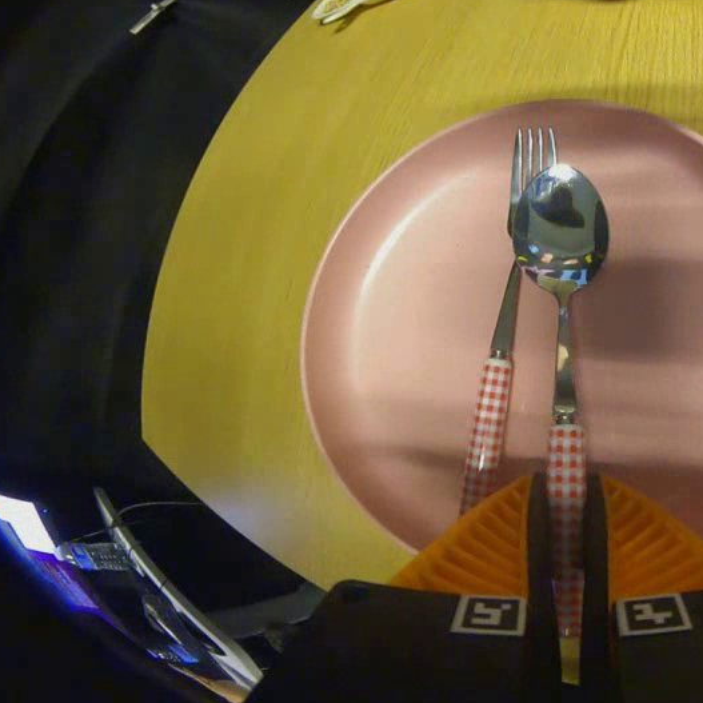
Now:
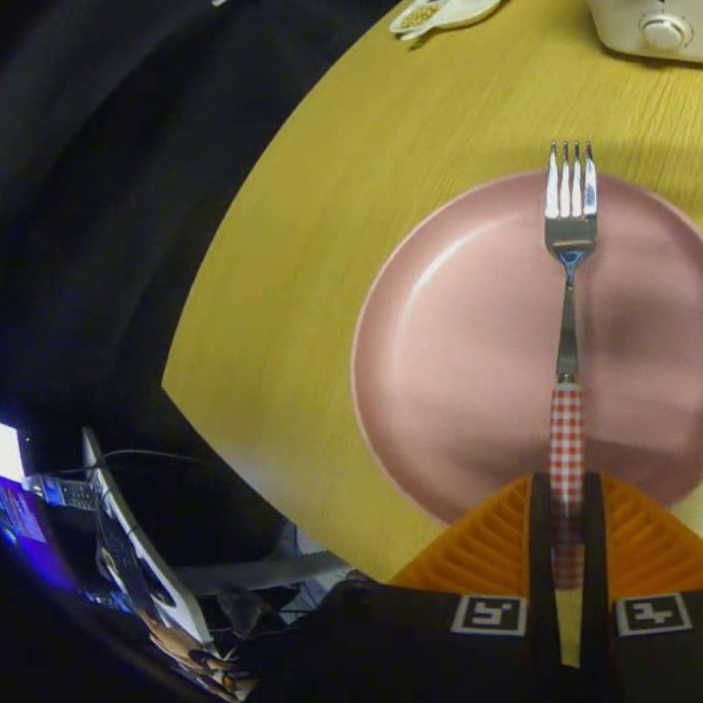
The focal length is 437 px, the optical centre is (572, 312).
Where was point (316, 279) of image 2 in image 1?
[262, 294]
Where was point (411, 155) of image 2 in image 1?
[347, 134]
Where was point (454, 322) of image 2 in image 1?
[421, 321]
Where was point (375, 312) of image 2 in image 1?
[323, 324]
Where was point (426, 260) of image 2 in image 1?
[374, 249]
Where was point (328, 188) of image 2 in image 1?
[264, 189]
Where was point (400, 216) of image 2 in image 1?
[342, 204]
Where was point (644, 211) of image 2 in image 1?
[641, 147]
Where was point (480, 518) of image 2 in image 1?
on the gripper
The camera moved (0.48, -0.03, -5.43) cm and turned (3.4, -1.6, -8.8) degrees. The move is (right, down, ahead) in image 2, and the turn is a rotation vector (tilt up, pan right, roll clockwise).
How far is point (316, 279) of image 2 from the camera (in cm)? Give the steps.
Match in image 1: (262, 294)
Lens distortion: too large to triangulate
Depth: about 29.1 cm
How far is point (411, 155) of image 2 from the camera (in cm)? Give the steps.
Match in image 1: (347, 134)
Lens distortion: too large to triangulate
Depth: about 31.1 cm
